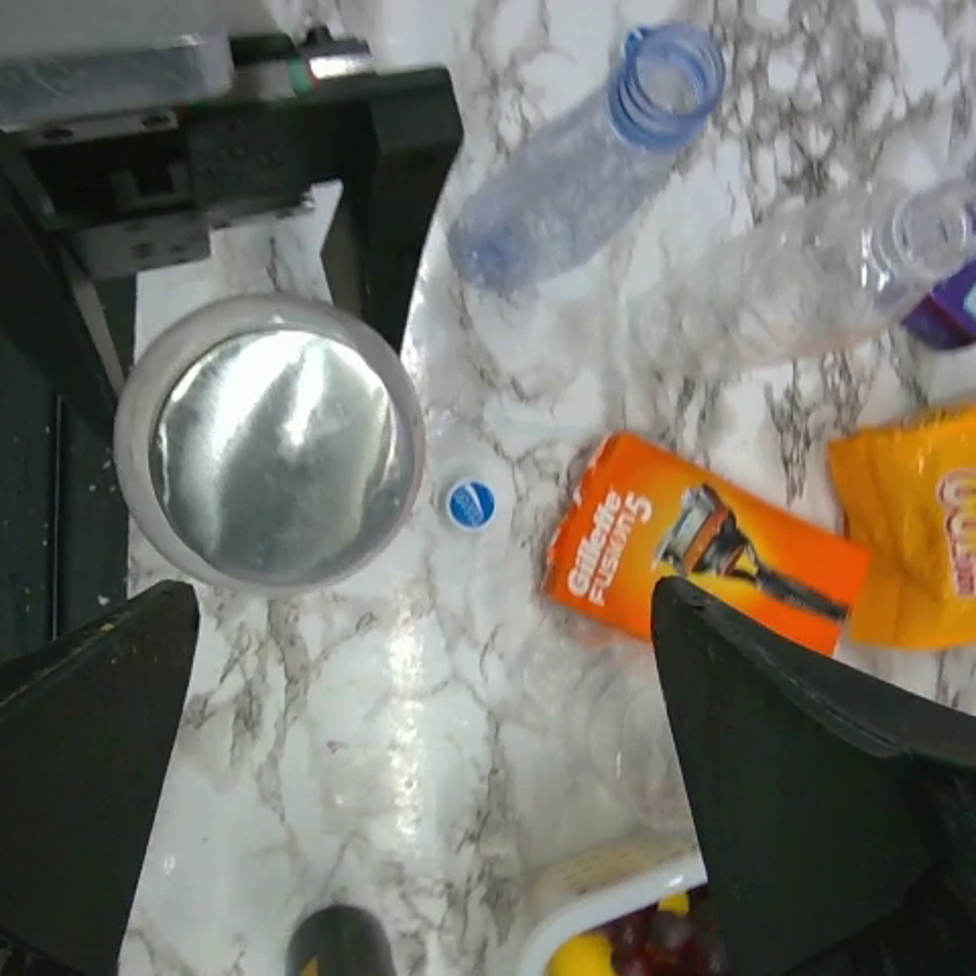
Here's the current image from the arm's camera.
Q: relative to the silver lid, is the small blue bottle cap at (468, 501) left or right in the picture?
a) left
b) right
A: b) right
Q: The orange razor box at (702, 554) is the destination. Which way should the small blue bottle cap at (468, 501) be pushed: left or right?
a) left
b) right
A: b) right
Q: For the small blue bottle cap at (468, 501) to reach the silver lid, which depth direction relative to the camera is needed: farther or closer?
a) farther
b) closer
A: b) closer
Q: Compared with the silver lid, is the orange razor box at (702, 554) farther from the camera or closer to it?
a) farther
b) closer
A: a) farther
